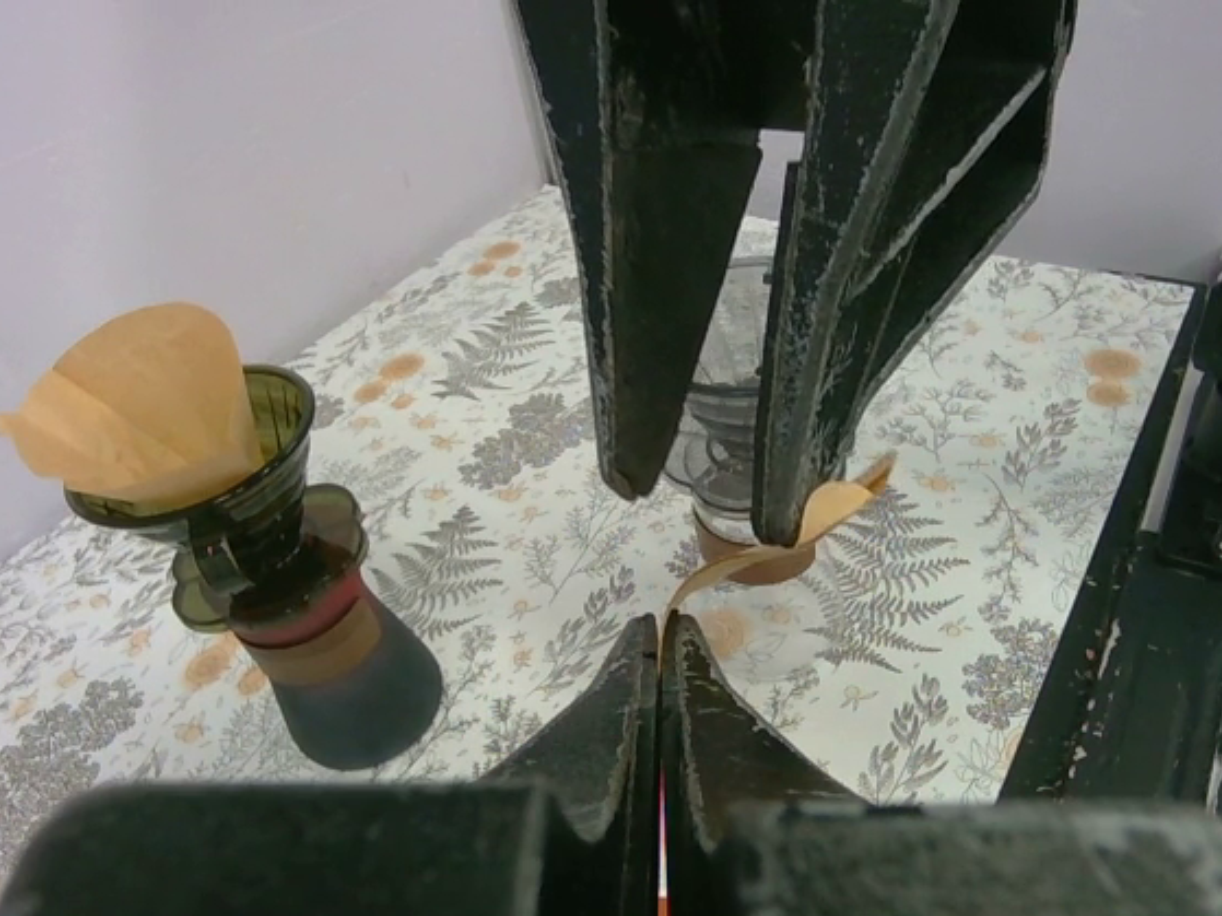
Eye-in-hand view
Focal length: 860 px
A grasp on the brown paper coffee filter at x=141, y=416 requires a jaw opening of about 3.7 in.
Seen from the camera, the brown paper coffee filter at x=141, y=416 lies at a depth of 13.2 in.
